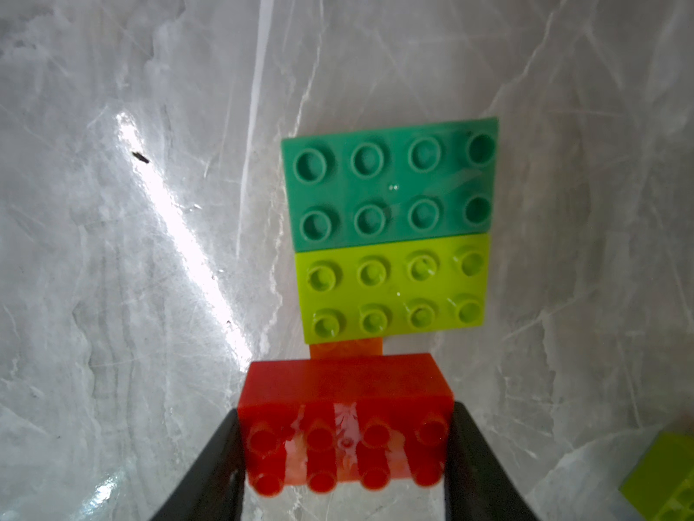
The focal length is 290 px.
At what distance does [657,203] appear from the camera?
145 mm

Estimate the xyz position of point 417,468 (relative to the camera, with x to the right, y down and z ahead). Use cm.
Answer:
(1.7, 4.8, 7.4)

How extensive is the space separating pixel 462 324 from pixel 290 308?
75 millimetres

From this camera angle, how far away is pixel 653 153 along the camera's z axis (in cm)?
13.8

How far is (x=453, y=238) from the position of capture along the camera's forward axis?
3.78 inches

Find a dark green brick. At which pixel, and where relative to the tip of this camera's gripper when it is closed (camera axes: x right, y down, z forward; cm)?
[389,184], offset (1.9, -7.1, -0.7)

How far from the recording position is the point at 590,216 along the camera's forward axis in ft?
0.47

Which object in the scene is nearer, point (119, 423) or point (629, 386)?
point (119, 423)

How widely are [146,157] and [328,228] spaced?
85 millimetres

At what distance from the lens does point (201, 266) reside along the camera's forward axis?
128 millimetres

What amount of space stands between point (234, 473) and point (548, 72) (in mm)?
167

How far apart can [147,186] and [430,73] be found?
12.2 centimetres

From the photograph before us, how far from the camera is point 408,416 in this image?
0.277ft

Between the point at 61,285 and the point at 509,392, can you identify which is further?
the point at 509,392

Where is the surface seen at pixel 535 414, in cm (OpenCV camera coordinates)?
(10.7, 8.2, 17.6)

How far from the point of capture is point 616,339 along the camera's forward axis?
16.6 cm

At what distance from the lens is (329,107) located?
0.12m

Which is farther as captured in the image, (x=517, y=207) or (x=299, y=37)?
(x=517, y=207)

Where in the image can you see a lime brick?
(391, 288)
